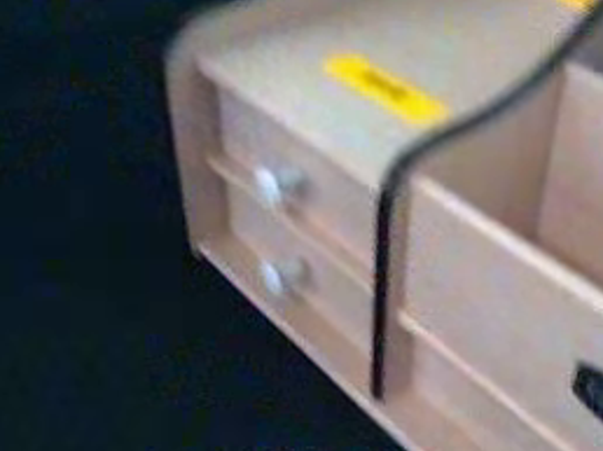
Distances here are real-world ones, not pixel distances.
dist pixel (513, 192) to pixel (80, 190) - 20.7 centimeters
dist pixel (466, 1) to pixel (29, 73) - 25.0 centimeters
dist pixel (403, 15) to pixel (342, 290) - 11.0 centimeters
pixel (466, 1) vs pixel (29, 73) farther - pixel (29, 73)
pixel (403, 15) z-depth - 34.6 centimeters
